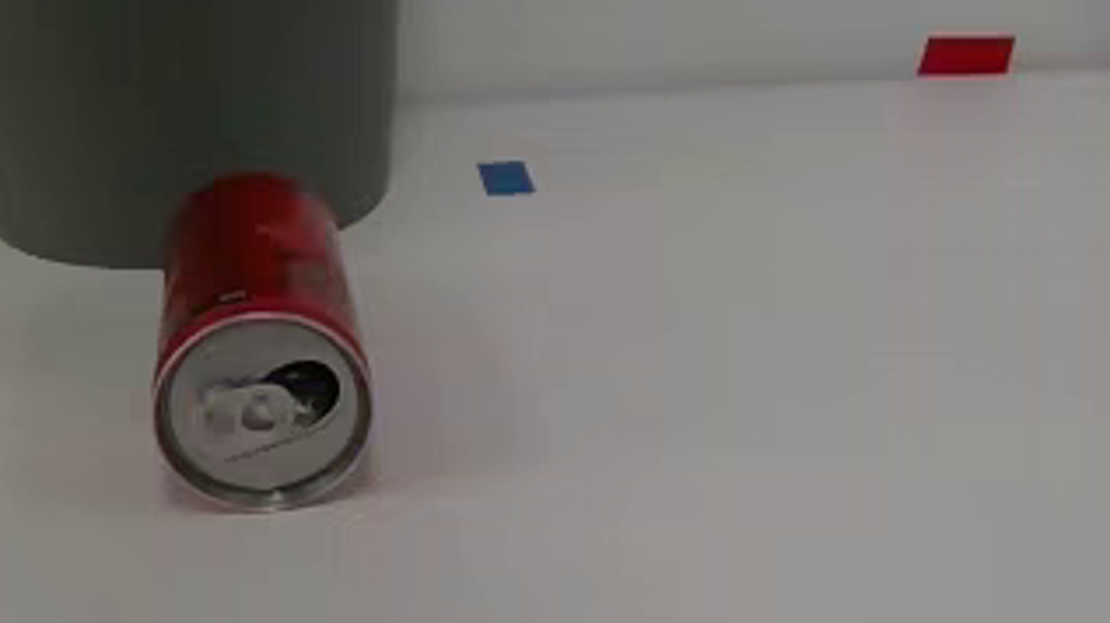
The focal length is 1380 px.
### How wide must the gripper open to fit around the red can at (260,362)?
Roughly 4.6 centimetres.

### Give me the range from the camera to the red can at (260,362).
Roughly 32.2 centimetres.

